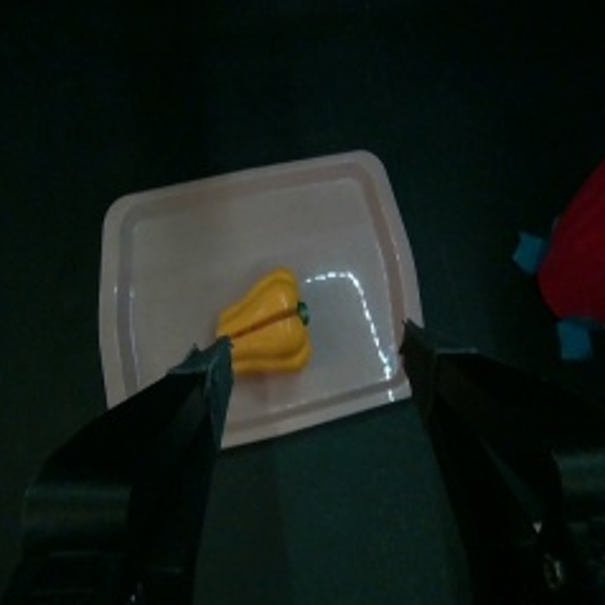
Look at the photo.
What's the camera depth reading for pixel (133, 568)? 7.0 centimeters from the camera.
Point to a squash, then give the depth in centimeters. (268, 326), 25.1 centimeters
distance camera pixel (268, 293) Somewhere near 25.6 centimeters.
